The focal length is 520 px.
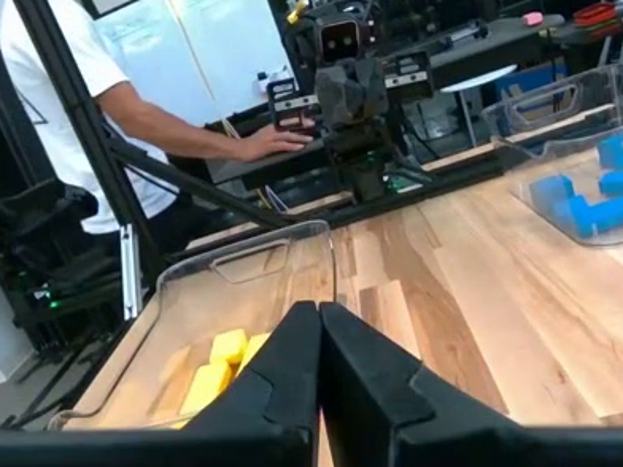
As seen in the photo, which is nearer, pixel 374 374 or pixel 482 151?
pixel 374 374

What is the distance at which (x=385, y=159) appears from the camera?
75.8 cm

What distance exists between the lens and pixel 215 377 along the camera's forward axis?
44.9 centimetres

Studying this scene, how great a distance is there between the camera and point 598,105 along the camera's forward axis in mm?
696

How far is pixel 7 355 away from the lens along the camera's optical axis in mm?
2604

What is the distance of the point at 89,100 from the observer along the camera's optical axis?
2.312ft

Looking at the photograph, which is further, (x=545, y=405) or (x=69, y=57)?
(x=69, y=57)

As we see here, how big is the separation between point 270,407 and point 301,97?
22.09 inches

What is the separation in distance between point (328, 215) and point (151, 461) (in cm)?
75.2

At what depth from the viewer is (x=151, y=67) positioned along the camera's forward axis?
2.890 m

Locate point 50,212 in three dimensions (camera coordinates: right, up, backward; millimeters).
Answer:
(-448, 37, -850)

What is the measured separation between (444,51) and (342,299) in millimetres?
750

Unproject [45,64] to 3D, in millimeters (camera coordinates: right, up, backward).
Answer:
(-363, 231, -675)

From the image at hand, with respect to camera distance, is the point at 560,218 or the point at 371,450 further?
the point at 560,218

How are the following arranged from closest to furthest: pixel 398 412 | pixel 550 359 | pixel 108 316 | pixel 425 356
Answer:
pixel 398 412, pixel 550 359, pixel 425 356, pixel 108 316

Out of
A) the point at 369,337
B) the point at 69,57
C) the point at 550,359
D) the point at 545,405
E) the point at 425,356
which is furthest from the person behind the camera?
the point at 69,57

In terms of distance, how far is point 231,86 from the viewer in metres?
2.923

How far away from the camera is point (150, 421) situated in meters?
0.454

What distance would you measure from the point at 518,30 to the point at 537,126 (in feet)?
1.508

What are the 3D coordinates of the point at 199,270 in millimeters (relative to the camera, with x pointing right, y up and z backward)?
(-178, -59, -804)

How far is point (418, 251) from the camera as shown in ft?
1.976

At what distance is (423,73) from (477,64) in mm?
533

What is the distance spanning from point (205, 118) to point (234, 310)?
253.3 cm
